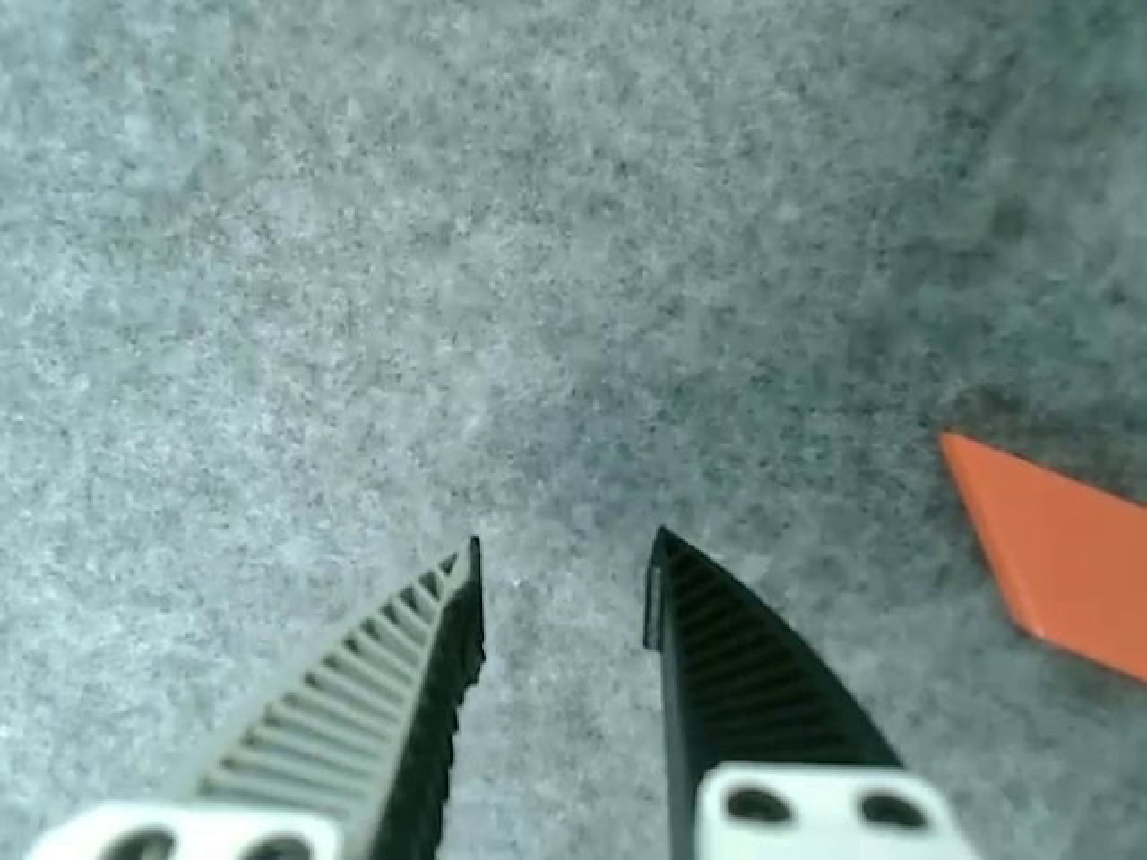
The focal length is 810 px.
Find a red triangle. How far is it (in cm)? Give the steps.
Location: (1065, 541)
Opposite edges: (1018, 623), (1074, 481)
Span in the image = sqrt((1074 - 1018)^2 + (623 - 481)^2) = 153 px
Physical span ≈ 2.4 cm
Depth = focal length * physical span / span in the image = 810 * 2.4 / 153 = 12.7 cm
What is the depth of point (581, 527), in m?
0.147
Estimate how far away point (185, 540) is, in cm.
15.7
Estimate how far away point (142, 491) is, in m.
0.156
